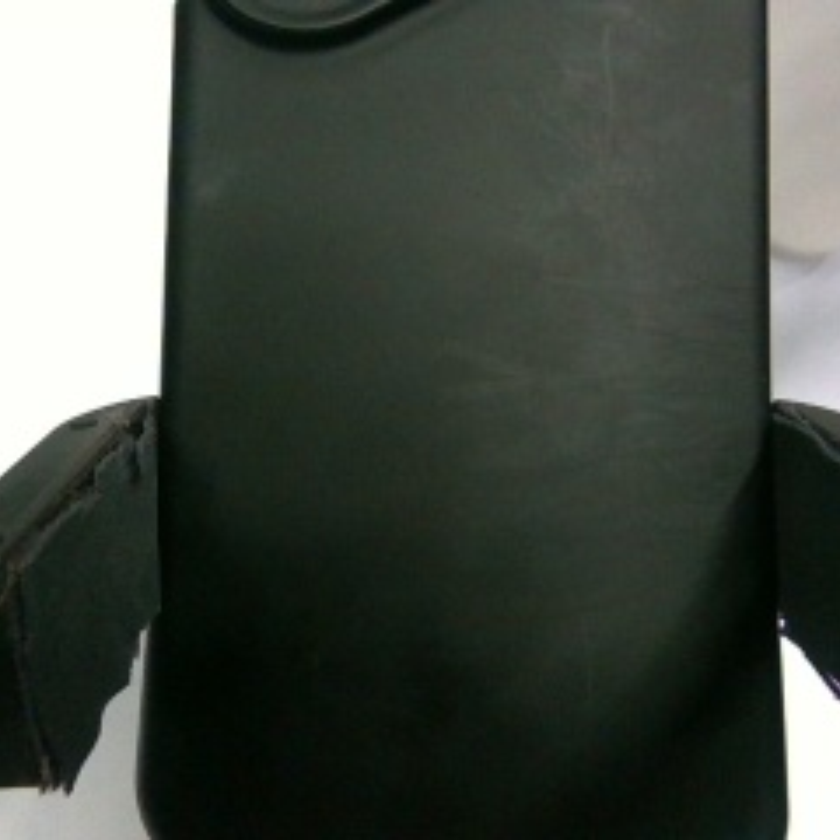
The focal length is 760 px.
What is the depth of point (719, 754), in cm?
8.8
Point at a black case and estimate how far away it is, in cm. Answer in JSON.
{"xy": [463, 656], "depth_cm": 8.9}
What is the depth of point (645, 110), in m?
0.09
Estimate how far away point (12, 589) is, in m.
0.06
